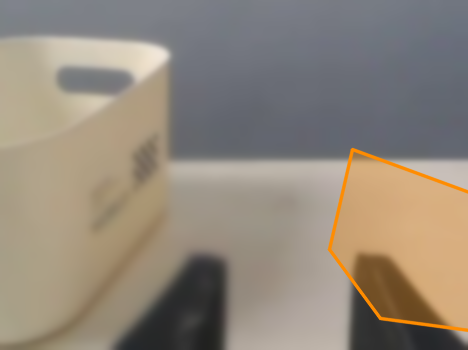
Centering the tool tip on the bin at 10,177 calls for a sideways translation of 15.8 cm to the left.
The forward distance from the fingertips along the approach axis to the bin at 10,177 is 25.8 cm.
